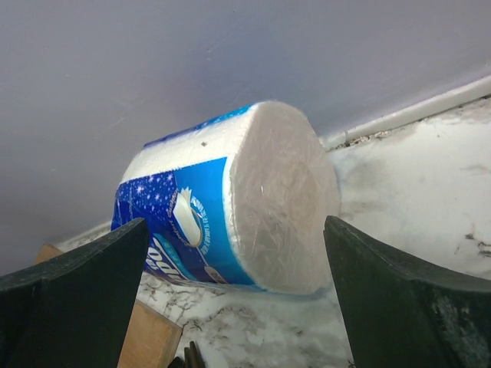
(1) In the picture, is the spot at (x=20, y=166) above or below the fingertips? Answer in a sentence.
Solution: The spot at (x=20, y=166) appears above the fingertips in the picture.
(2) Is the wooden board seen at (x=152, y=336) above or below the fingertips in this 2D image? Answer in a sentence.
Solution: In the 2D image, the wooden board seen at (x=152, y=336) is below the fingertips.
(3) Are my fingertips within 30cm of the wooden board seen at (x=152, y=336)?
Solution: Yes.
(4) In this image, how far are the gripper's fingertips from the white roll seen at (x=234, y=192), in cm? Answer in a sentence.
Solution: The gap between the jaw tips and the white roll seen at (x=234, y=192) is about 2.8cm.
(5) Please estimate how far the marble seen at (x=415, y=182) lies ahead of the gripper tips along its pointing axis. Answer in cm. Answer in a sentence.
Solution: The fingertips would draw even with the marble seen at (x=415, y=182) after a forward move of 3.7cm.
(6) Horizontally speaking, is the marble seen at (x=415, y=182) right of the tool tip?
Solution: Yes.
